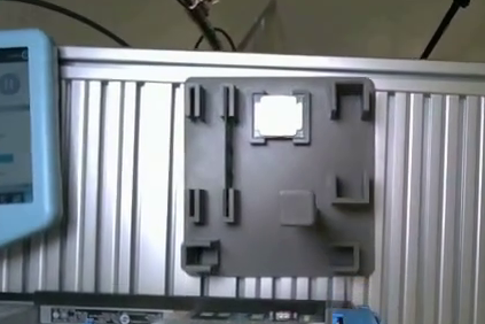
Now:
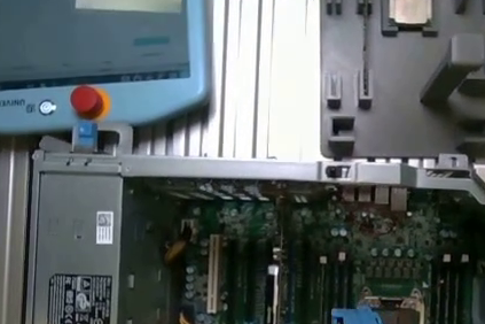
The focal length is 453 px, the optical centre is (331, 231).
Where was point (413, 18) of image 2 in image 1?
[281, 131]
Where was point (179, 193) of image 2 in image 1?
out of view
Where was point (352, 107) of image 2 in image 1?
[219, 224]
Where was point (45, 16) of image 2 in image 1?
out of view
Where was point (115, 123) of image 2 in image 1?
out of view
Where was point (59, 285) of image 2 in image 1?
out of view
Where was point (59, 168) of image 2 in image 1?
out of view
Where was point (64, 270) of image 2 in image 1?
out of view
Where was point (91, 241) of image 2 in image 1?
out of view
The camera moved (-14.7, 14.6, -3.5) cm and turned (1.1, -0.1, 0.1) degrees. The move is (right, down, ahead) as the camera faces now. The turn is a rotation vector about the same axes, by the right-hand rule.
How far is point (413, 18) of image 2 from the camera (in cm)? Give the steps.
In image 1: (281, 131)
Lens distortion: small
Corrected for the turn = (281, 131) rotated by (-1.1, 0.1, -0.1) degrees = (282, 140)
Disparity in x = 282 - 413 = -131 px
Pixels from centre = 282 - 331 = -49 px
Depth = (focal length * move right - pixels from centre * move ahead) / disparity = (453 * (-14.7) - (-49) * (-3.5)) / (-131) = (-6659.1 - 171.5) / (-131) = -6830.6 / (-131) = 52.1 cm
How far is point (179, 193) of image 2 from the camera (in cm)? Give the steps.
In image 1: out of view, so can't triangulate
Estimated depth: about 44.5 cm
